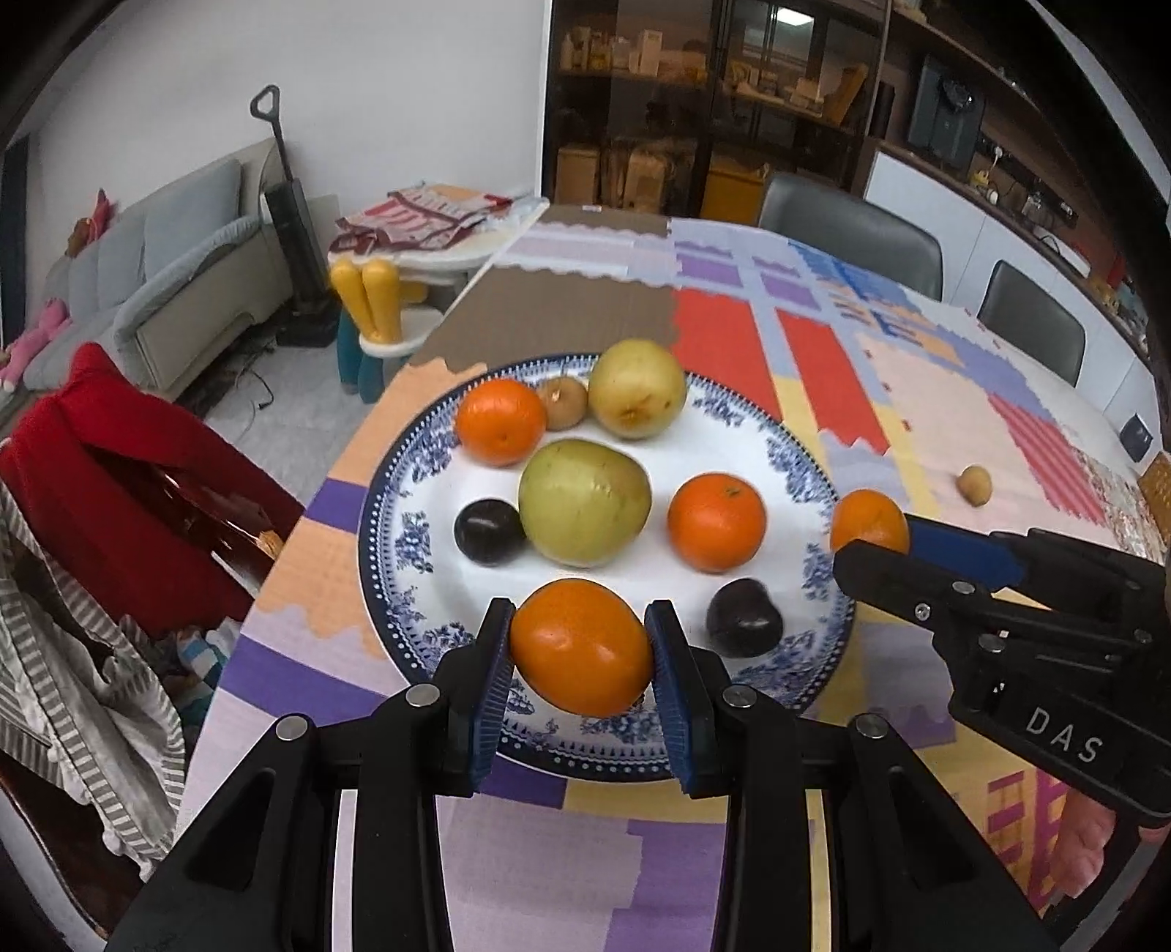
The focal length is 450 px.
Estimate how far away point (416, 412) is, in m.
0.229
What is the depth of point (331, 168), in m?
1.173
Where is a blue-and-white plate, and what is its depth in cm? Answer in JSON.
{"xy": [429, 600], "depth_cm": 15.6}
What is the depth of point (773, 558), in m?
0.183
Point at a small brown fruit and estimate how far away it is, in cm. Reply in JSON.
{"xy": [563, 395], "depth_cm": 21.2}
